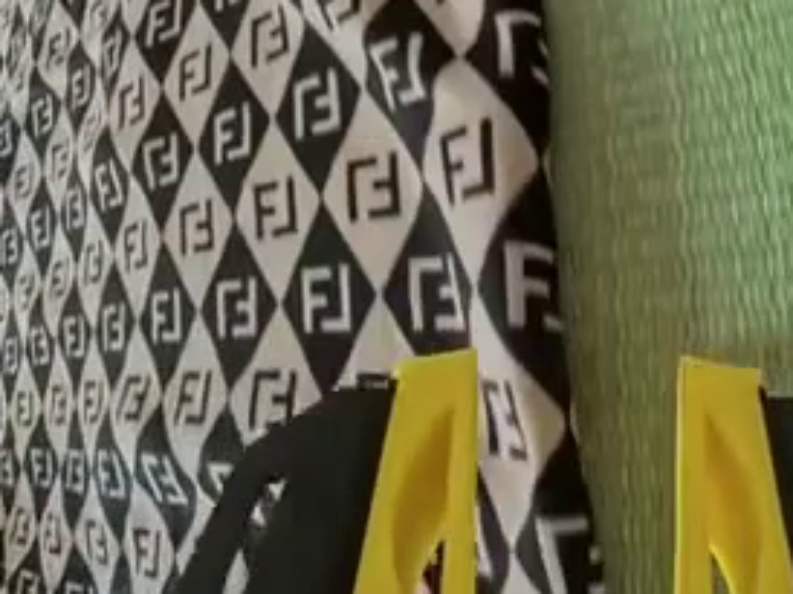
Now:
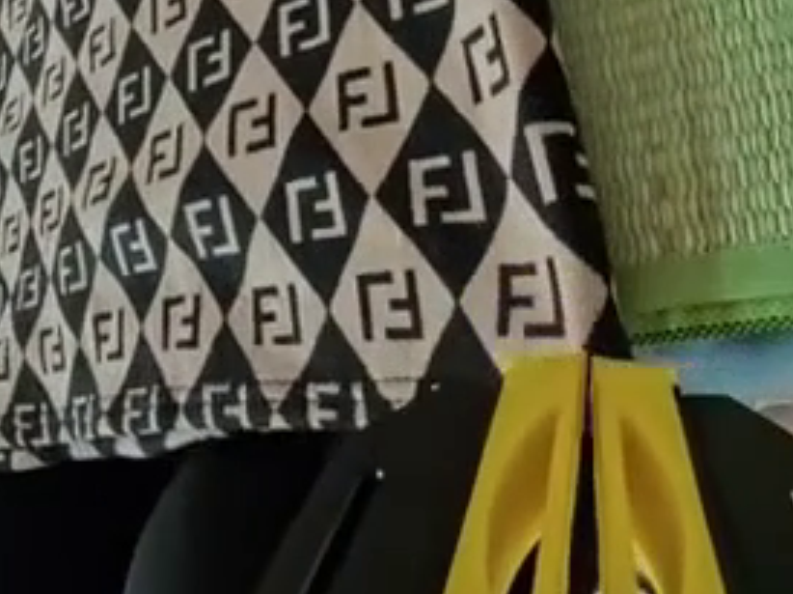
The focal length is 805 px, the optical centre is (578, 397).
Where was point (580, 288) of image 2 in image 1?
out of view
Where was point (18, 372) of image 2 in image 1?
[69, 552]
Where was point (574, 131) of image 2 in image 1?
[588, 522]
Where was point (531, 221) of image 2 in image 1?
out of view
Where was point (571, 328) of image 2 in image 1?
out of view
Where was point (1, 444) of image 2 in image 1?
out of view
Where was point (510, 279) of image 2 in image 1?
out of view
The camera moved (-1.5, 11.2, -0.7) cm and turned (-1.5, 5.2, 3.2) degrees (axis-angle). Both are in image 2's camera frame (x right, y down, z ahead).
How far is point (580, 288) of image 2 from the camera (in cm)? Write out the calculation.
In image 1: out of view, so can't triangulate
Depth by eye ≈ 23.5 cm
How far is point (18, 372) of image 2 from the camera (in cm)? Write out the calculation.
In image 1: (69, 552)
Lens distortion: too large to triangulate
Depth by eye ≈ 40.5 cm
